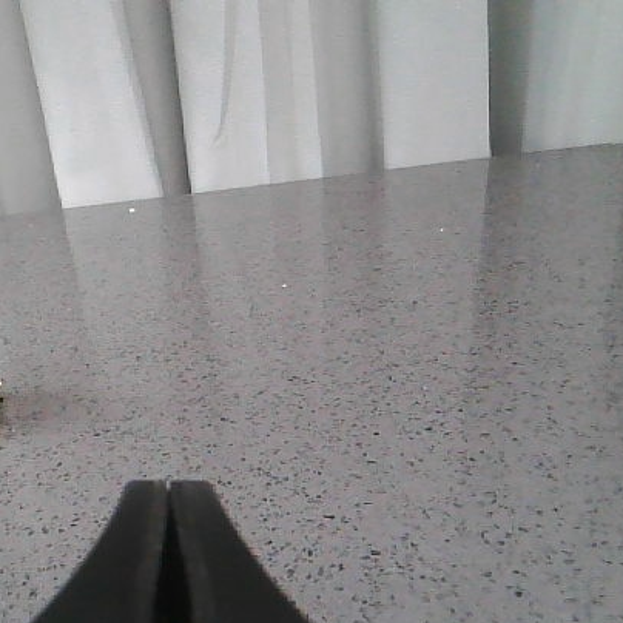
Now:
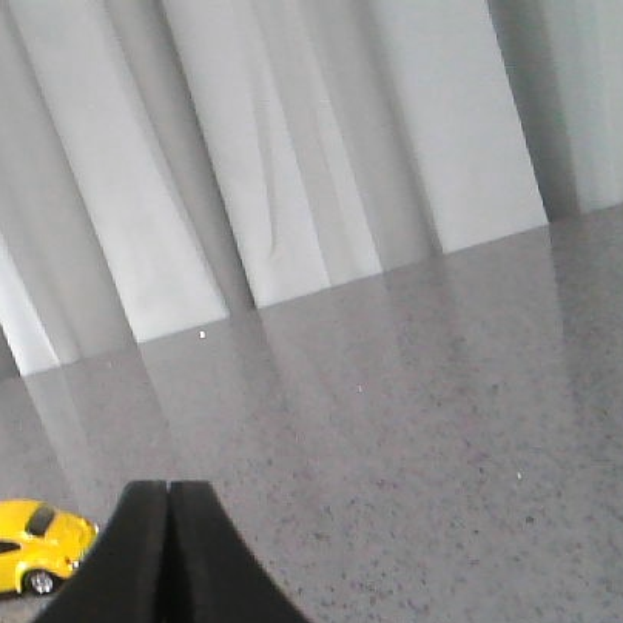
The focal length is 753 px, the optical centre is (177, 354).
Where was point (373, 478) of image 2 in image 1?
[286, 373]
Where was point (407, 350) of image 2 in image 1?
[336, 257]
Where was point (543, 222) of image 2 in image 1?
[485, 155]
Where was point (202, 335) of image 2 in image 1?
[132, 210]
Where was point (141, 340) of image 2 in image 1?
[67, 205]
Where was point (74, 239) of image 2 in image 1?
[10, 83]
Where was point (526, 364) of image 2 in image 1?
[448, 286]
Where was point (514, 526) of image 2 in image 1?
[413, 433]
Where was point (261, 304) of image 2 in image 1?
[196, 189]
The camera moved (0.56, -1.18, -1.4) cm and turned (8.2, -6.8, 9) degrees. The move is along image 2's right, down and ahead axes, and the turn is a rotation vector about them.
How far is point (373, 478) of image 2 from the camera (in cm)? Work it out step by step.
Same point in image 1: (286, 373)
Lens distortion: small
Corrected for the turn = (286, 373) rotated by (-8.2, 6.8, -9) degrees = (391, 458)
Shift in y = 458 − 478 = -20 px
Pixels from centre = 458 − 354 = 104 px
Depth = (focal length × move down − pixels from centre × move ahead) ÷ shift = (753 × (-1.18) − 104 × (-1.4)) ÷ (-20) = (-888.54 − (-145.6)) ÷ (-20) = -742.94 ÷ (-20) = 37.1 cm
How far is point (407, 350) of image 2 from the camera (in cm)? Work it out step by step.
Same point in image 1: (336, 257)
Lens distortion: small
Corrected for the turn = (336, 257) rotated by (-8.2, 6.8, -9) degrees = (420, 332)
Shift in y = 332 − 350 = -18 px
Pixels from centre = 332 − 354 = -22 px
Depth = (focal length × move down − pixels from centre × move ahead) ÷ shift = (753 × (-1.18) − (-22) × (-1.4)) ÷ (-18) = (-888.54 − 30.8) ÷ (-18) = -919.34 ÷ (-18) = 51.1 cm
